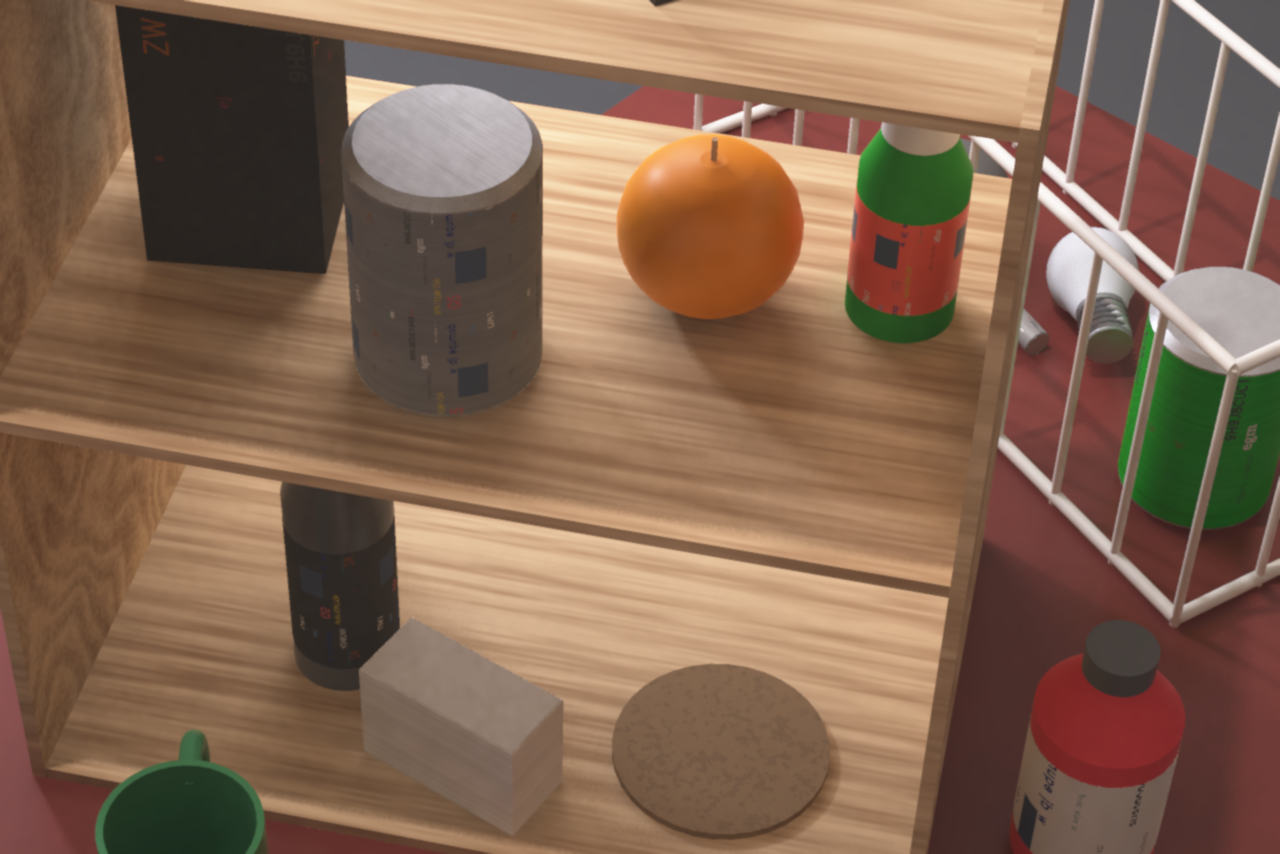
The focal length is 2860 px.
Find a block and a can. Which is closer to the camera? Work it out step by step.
Block: pixel (462, 725), depth ≈ 119.4 cm
Can: pixel (444, 248), depth ≈ 103.6 cm
Compare the depths: 103.6 < 119.4
Closer to the camera: can
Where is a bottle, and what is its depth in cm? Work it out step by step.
Pixel: (339, 580)
Edges: (288, 587), (397, 582)
Size in pixels = √((397 - 288)² + (587 - 582)²) = 109 px
True size ≈ 4.7 cm
Distance = focal length · true size / size in pixels = 2860 · 4.7 / 109 = 123.3 cm
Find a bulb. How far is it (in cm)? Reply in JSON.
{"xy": [1110, 297], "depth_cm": 143.9}
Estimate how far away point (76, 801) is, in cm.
123.9
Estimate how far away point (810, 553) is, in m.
1.055
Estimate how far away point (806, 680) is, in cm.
129.1
